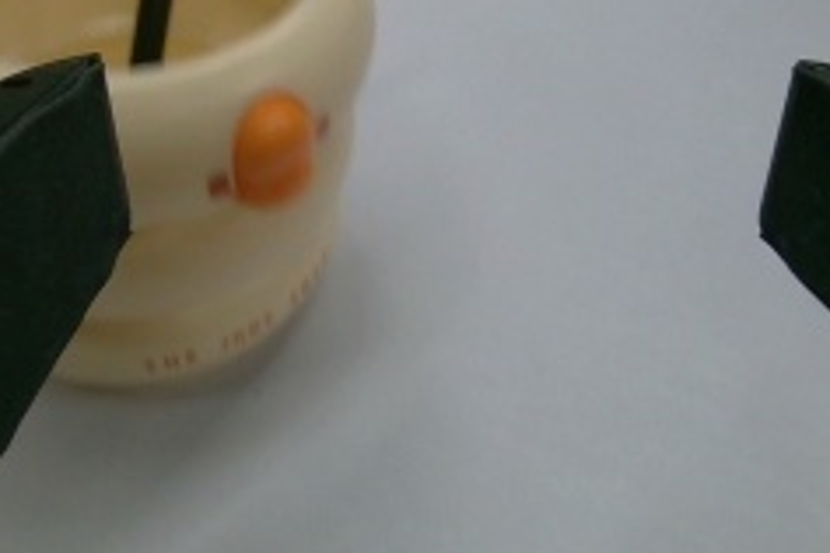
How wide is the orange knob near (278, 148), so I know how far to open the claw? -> about 1.4 centimeters
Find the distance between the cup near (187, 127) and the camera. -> about 12.1 centimeters
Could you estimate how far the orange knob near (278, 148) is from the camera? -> about 12.7 centimeters
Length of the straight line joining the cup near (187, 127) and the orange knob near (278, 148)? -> about 1.5 centimeters
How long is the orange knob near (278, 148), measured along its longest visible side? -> about 2.0 centimeters
